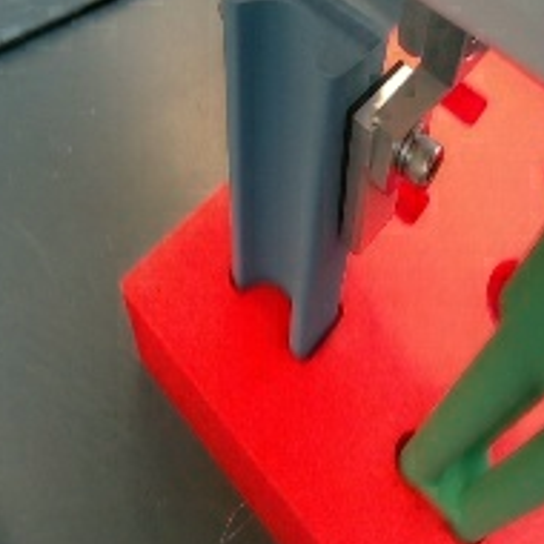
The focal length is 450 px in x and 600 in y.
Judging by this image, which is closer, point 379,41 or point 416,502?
point 379,41

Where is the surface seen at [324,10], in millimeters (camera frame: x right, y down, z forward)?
(13, -48, 107)

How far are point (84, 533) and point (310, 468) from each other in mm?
96

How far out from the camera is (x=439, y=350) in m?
0.169

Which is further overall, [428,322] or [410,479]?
[428,322]

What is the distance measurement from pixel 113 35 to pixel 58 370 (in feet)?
0.607

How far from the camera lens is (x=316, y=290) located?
0.145 meters

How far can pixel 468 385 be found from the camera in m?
0.106

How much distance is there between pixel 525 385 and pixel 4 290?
22.3cm

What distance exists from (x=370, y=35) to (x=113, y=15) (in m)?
0.268

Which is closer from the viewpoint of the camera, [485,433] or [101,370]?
[485,433]

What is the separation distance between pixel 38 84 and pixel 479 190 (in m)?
0.261

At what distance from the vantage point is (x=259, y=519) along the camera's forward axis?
18.5 centimetres

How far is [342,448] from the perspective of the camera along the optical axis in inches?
5.94

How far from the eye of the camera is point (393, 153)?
0.102 m

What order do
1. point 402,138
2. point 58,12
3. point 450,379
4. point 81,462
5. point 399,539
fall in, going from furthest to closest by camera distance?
point 58,12
point 81,462
point 450,379
point 399,539
point 402,138

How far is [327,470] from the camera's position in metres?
0.147

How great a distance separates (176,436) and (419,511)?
105 mm

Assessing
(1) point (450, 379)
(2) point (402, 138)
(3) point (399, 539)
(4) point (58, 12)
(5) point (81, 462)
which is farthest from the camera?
(4) point (58, 12)

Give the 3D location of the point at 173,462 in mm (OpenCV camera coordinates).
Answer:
(-42, 61, 193)

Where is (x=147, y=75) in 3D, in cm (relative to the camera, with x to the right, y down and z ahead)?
(-8.1, -9.6, 29.2)

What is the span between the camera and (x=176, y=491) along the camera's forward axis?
0.189 m

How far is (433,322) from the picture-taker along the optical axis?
0.571 ft
